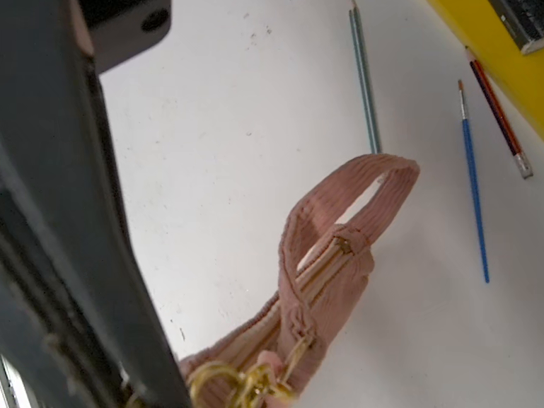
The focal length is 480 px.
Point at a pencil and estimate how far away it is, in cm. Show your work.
Pixel: (477, 68)
Edges: (470, 52), (529, 176)
Span in the image = sqrt((529 - 470)^2 + (176 - 52)^2) = 137 px
Physical span: about 11.0 cm
Depth = focal length * physical span / span in the image = 480 * 11.0 / 137 = 38.5 cm
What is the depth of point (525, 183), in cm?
37.9
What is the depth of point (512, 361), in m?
0.351
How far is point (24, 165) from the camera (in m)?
0.063
